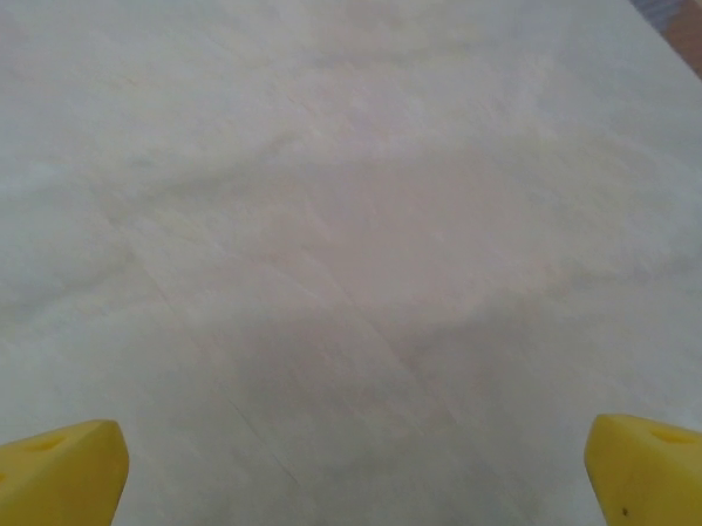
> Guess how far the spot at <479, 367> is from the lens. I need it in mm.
About 168mm from the camera.
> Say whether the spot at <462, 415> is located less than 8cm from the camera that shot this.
no
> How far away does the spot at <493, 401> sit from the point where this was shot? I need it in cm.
16cm.
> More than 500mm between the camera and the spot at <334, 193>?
no
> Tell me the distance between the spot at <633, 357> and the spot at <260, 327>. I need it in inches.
I'd say 6in.
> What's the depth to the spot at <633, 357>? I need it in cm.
Somewhere near 17cm.
